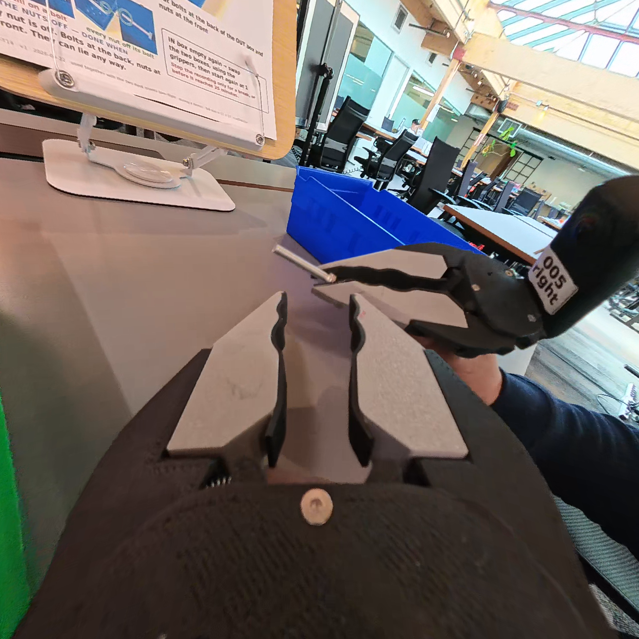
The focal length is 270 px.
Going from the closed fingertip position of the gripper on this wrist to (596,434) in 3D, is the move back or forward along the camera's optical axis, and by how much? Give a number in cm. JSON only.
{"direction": "forward", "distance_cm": 11.6}

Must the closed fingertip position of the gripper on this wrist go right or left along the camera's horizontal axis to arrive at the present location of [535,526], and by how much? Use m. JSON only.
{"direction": "right", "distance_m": 0.041}

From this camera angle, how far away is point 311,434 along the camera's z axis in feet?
0.69

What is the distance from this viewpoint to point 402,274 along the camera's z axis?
0.19m

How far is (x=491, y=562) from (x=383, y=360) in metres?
0.05

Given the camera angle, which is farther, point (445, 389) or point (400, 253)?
point (400, 253)

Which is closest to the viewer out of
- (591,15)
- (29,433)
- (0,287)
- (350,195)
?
(29,433)

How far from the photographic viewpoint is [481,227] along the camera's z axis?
1649 mm

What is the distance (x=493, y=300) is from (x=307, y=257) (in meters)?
0.29

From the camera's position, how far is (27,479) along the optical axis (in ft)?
0.45

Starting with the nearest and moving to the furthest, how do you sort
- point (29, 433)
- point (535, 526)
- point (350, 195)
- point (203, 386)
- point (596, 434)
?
point (535, 526), point (203, 386), point (29, 433), point (596, 434), point (350, 195)

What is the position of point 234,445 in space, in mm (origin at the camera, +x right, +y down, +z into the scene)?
(-20, 30, 64)

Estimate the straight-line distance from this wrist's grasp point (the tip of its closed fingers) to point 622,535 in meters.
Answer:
0.38

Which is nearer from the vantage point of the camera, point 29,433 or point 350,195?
point 29,433

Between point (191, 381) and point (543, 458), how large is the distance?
354mm

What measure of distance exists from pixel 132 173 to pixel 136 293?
0.25m

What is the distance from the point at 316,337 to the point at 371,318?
0.618 ft

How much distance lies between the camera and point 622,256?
5.23 inches

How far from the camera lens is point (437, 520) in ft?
0.16

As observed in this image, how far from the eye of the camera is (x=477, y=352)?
0.558 ft

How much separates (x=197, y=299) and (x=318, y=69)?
36.22 inches

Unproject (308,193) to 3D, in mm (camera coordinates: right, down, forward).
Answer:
(-17, -186, 396)

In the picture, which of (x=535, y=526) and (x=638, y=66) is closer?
(x=535, y=526)

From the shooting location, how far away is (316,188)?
380 millimetres

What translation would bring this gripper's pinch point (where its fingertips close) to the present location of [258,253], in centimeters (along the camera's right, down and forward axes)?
(-8.6, -7.8, 22.5)

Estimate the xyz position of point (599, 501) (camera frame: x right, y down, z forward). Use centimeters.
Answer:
(27.4, 17.8, 26.2)

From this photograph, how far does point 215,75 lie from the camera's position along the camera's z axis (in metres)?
0.32
